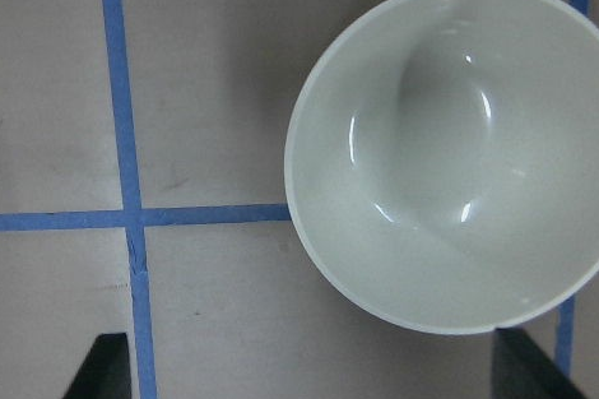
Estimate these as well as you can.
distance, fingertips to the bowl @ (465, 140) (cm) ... 19.1
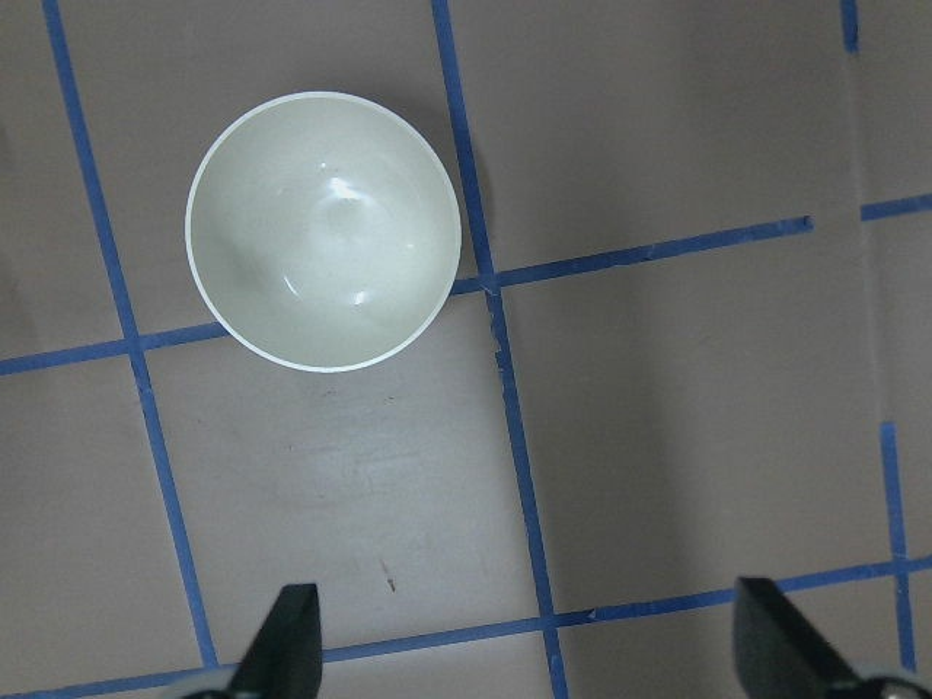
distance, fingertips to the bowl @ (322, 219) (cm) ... 32.6
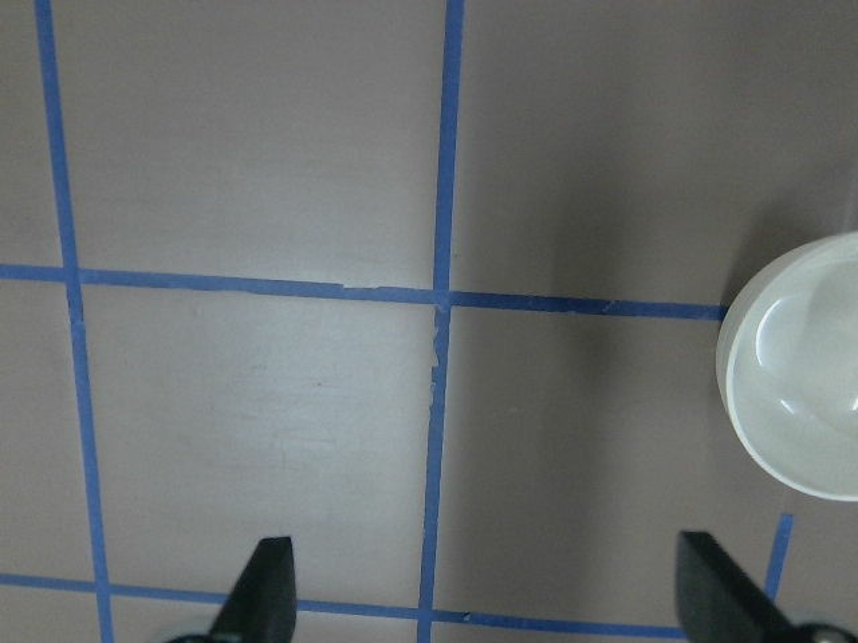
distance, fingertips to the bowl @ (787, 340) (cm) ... 31.5
